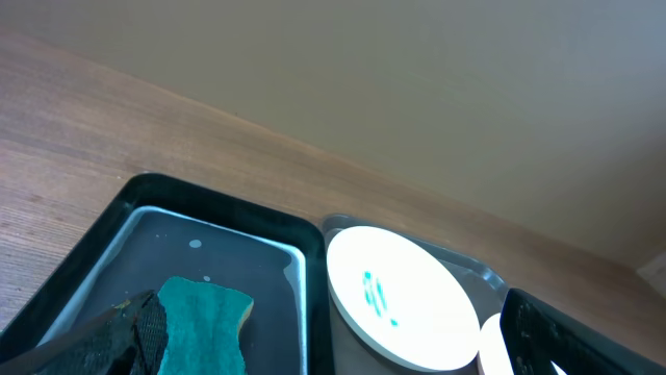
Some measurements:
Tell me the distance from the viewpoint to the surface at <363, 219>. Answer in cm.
It's roughly 49.2 cm from the lens.

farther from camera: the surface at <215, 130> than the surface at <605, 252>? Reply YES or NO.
NO

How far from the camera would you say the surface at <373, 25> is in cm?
Roughly 52.9 cm from the viewpoint.

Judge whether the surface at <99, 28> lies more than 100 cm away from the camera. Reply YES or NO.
NO

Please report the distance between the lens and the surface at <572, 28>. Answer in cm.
Roughly 55.2 cm.

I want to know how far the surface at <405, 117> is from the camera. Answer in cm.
Looks like 61.6 cm.

